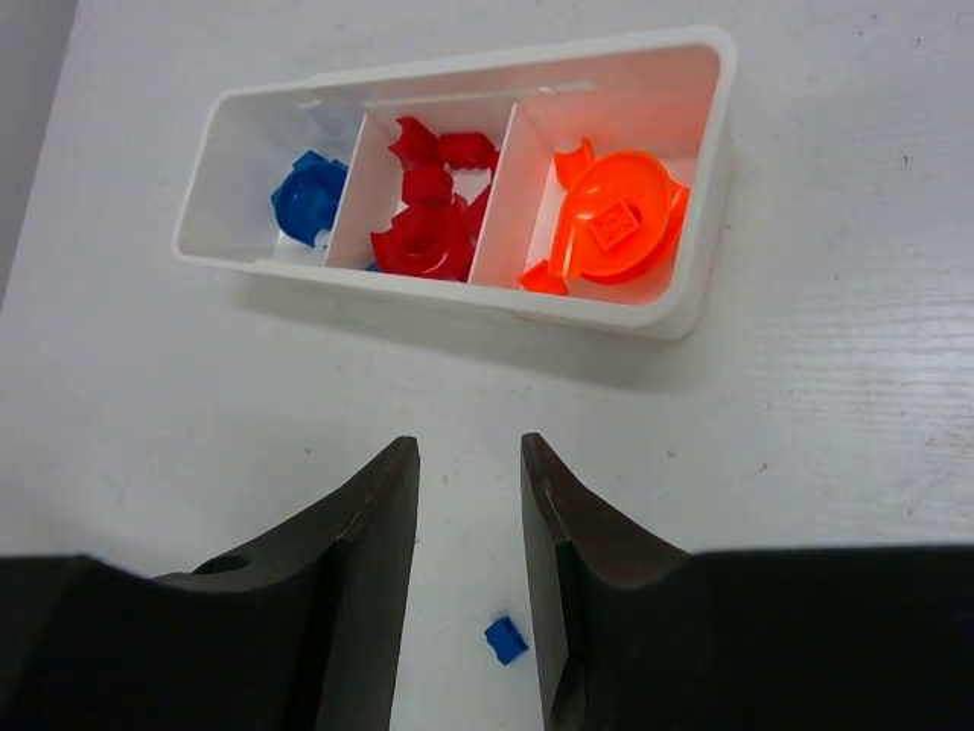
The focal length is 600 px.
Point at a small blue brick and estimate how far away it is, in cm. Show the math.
Position in the image: (502, 635)
Opposite edges: (493, 623), (516, 657)
Span in pixels = sqrt((516 - 493)**2 + (657 - 623)**2) = 41 px
Actual span ~ 1.6 cm
Distance from the camera = focal length * actual span / span in pixels = 600 * 1.6 / 41 = 23.4 cm
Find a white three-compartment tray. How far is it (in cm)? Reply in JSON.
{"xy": [650, 92], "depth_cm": 21.3}
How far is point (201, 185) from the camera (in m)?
0.33
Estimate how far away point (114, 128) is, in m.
0.52
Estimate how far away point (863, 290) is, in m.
0.20
